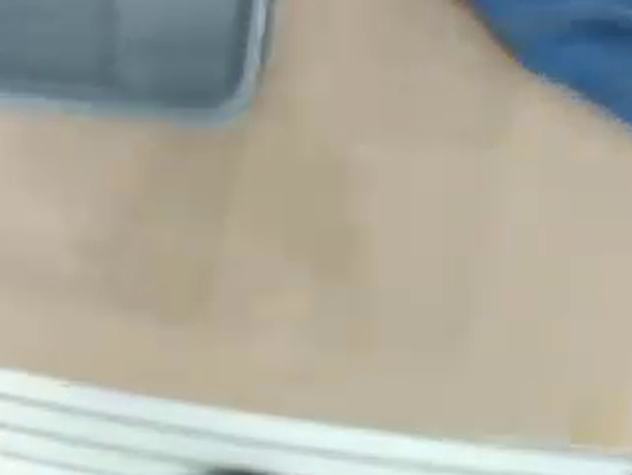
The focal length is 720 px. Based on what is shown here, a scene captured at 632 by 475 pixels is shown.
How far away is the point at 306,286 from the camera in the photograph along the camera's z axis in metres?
0.435

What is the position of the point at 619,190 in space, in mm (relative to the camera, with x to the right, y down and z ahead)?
(187, -31, 418)

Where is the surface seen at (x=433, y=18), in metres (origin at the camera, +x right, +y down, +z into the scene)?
(0.069, -0.127, 0.403)

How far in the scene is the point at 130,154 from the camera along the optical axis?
1.388ft

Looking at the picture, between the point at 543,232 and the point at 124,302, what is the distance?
263 mm

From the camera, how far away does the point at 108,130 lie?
420mm

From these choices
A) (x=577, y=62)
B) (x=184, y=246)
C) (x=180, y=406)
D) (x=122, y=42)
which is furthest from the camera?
(x=180, y=406)

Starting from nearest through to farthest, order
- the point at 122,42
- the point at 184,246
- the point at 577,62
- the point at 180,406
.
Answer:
1. the point at 577,62
2. the point at 122,42
3. the point at 184,246
4. the point at 180,406

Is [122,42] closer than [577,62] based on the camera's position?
No

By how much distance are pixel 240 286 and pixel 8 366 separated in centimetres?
17.1

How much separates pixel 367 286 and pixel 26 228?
218 millimetres

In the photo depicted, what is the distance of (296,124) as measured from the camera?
0.417 meters

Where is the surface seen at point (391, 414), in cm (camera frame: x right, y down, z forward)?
(5.0, 11.2, 45.0)

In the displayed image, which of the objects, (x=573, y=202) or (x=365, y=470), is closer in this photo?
(x=573, y=202)

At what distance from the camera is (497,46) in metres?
0.405

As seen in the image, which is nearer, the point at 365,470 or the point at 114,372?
the point at 114,372

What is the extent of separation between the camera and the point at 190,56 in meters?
0.407

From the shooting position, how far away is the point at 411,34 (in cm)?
40.5

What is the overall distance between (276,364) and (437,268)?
11.6 cm

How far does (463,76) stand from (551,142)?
6.5 cm

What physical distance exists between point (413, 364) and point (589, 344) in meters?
0.116

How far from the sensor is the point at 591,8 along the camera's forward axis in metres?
0.337

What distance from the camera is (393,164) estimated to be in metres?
0.420
